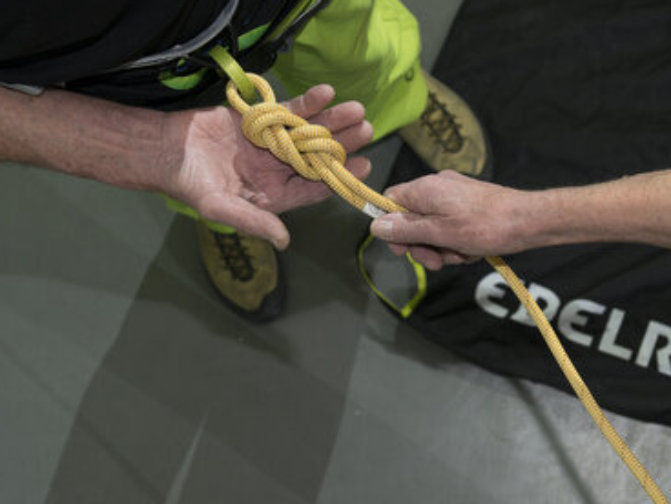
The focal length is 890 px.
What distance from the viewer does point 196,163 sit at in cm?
104

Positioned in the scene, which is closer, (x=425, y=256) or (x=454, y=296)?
(x=425, y=256)

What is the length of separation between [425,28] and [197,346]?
0.73 m

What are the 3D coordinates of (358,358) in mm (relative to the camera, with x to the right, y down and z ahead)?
(41, 186, 1576)

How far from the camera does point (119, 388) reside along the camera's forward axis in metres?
1.63

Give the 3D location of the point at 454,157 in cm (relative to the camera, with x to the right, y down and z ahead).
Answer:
(21, -17, 156)

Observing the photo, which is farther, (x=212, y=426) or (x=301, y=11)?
(x=212, y=426)

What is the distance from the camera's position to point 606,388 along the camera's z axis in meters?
1.46

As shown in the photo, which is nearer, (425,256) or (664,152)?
(425,256)

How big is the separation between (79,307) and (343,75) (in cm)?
73

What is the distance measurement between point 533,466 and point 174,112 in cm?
84

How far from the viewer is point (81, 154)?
1.04m

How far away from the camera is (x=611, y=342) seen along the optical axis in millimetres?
1490

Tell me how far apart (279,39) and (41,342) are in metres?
0.84

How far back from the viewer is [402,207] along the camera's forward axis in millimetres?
1065

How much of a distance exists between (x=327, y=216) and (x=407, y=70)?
0.39m

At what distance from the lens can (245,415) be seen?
158cm

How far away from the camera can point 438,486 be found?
150cm

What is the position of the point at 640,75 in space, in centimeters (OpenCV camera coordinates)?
(56, -33, 160)

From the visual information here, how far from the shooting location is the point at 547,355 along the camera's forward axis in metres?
1.50

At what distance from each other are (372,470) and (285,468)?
15 cm
